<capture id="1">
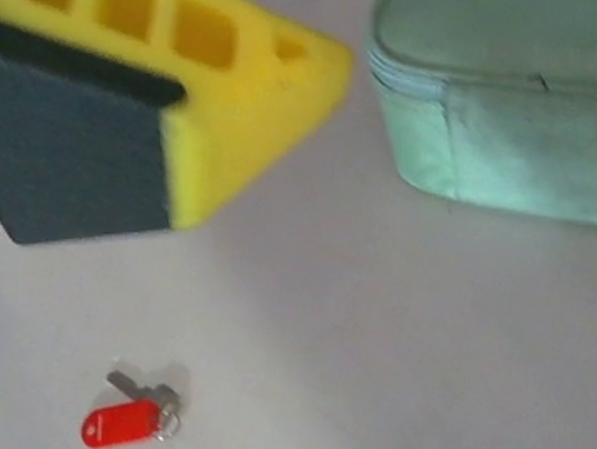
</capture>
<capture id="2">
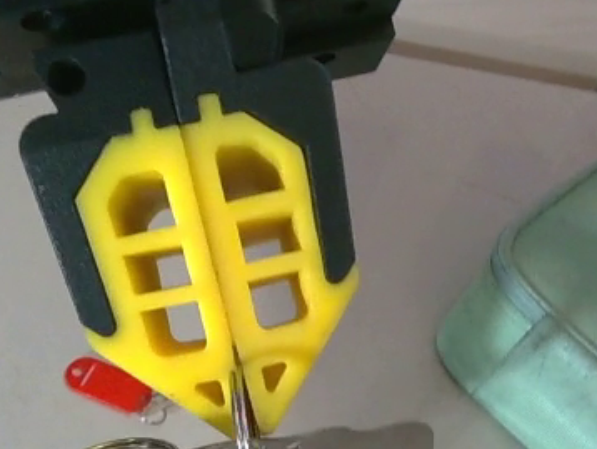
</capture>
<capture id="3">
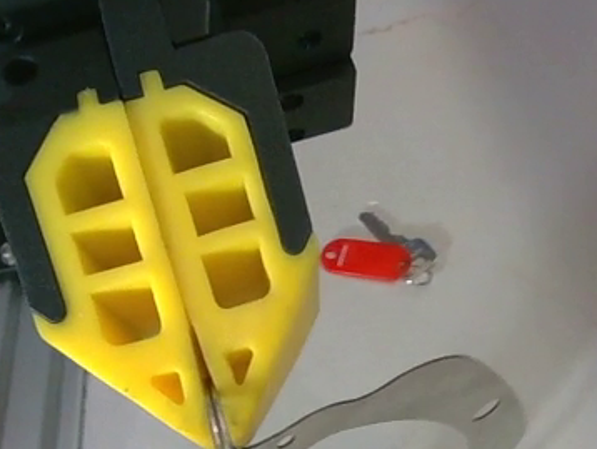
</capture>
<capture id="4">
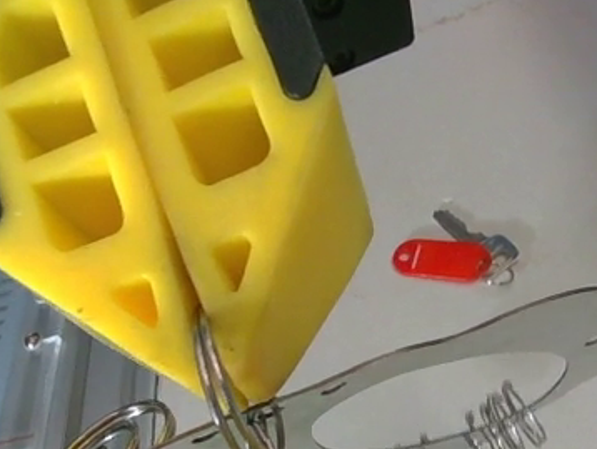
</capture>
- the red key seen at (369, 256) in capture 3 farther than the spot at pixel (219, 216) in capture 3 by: 226 millimeters
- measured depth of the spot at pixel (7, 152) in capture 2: 450 millimeters
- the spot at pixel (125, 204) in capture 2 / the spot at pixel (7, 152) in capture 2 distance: 377 millimeters
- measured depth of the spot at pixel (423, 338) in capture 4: 303 millimeters
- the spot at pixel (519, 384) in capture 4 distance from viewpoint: 276 millimeters
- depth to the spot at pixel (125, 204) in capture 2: 116 millimeters
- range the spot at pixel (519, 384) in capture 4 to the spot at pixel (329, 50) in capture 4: 192 millimeters
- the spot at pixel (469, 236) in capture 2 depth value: 518 millimeters
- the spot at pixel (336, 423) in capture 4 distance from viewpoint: 289 millimeters
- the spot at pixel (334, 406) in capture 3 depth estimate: 298 millimeters
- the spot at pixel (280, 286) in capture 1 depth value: 367 millimeters
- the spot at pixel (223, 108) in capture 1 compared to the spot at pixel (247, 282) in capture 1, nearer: The spot at pixel (223, 108) in capture 1
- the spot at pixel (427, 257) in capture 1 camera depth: 349 millimeters
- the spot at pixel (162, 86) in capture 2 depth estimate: 113 millimeters
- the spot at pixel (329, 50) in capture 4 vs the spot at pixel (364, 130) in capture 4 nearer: The spot at pixel (329, 50) in capture 4
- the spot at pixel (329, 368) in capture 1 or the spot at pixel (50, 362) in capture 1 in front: The spot at pixel (329, 368) in capture 1
